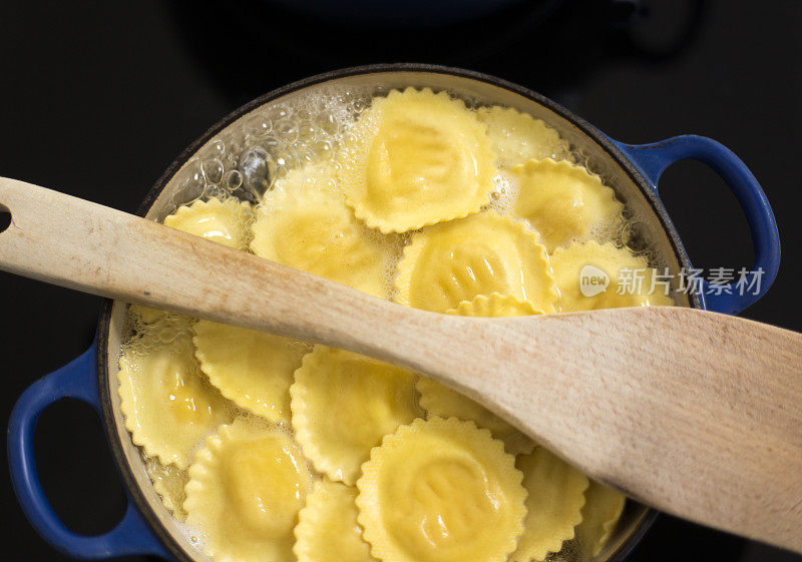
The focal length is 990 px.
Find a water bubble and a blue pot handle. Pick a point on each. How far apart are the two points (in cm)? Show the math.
Water bubble: pixel (257, 170), depth ≈ 39.9 cm
Blue pot handle: pixel (32, 486), depth ≈ 36.0 cm
Gap across the image ≈ 14.2 cm
Depth gap = 39.9 − 36.0 = 3.9 cm
Straight-line distance = √(gap across the image² + depth gap²) = √(14.2² + 3.9²) = 14.7 cm
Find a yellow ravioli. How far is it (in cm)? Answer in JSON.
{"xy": [475, 263], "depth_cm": 38.2}
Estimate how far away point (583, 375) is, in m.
0.351
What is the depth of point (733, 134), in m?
0.441
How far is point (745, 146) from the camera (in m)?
0.439
